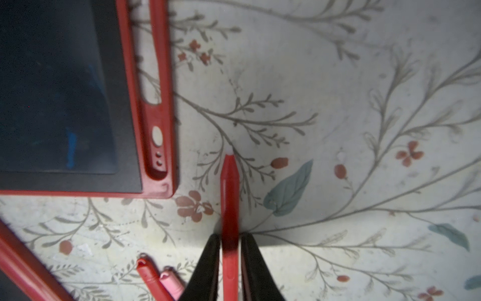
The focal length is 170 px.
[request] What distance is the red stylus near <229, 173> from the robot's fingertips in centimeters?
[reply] 4.2 cm.
